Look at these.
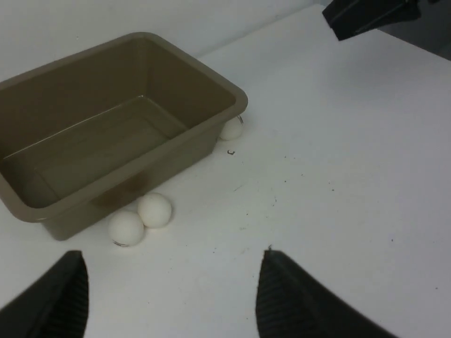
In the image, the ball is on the left.
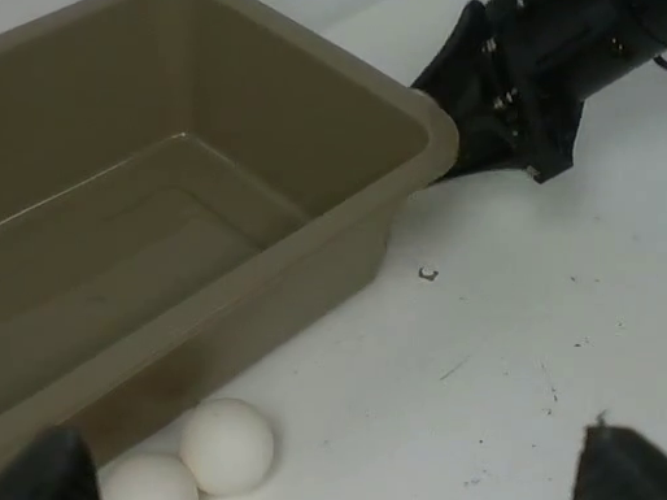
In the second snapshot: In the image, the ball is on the left.
